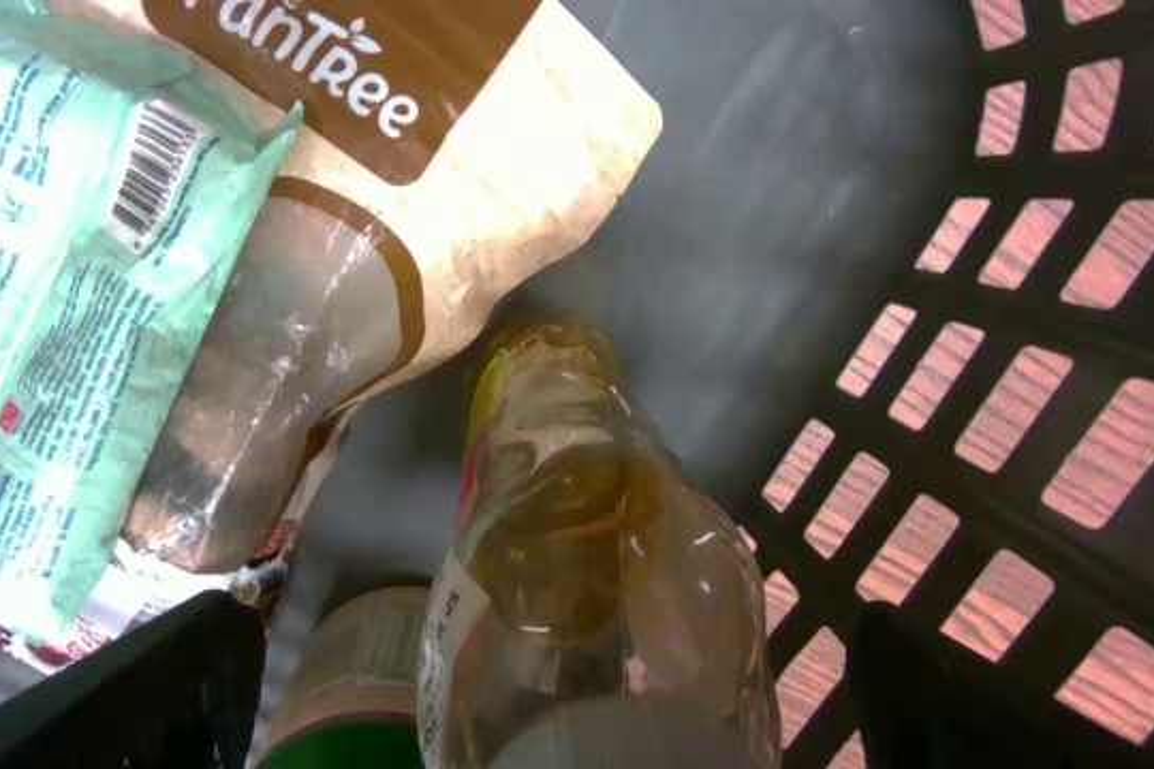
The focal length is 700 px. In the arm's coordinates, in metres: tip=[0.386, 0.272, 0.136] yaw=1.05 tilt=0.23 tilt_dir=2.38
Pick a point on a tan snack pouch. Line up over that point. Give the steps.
Tan snack pouch: at (475, 139)
Going straight down, the gripper lands at: (524, 414)
Error right in the picture ≈ -0.012 m
Error up in the picture ≈ 0.073 m
Picture right, in the arm's axes = (cos(yaw), sin(yaw)) = (cos(1.05), sin(1.05)) = (0.498, 0.867)
Picture up, in the arm's axes = (-sin(yaw), cos(yaw)) = (-0.867, 0.498)
Move = error right × picture right + error up × picture up = -0.012 × (0.498, 0.867) + 0.073 × (-0.867, 0.498) = (-0.069, 0.026) m
New position = tip + move = (0.386, 0.272) + (-0.069, 0.026) = (0.317, 0.298) m
Distance to move = √((-0.069)² + 0.026²) = 0.074 m
Lined up before moving (within 0.02 m)? 0.074 ≥ 0.02, so no
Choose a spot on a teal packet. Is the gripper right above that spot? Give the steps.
Teal packet: at (71, 178)
Going straight down, the gripper lands at: (524, 414)
Error right in the picture ≈ -0.094 m
Error up in the picture ≈ 0.063 m
Picture right, in the arm's axes = (cos(yaw), sin(yaw)) = (cos(1.05), sin(1.05)) = (0.498, 0.867)
Picture up, in the arm's axes = (-sin(yaw), cos(yaw)) = (-0.867, 0.498)
Move = error right × picture right + error up × picture up = -0.094 × (0.498, 0.867) + 0.063 × (-0.867, 0.498) = (-0.101, -0.050) m
New position = tip + move = (0.386, 0.272) + (-0.101, -0.050) = (0.285, 0.222) m
Distance to move = √((-0.101)² + (-0.050)²) = 0.113 m
Lined up (within 0.02 m)? 0.113 ≥ 0.02, so no
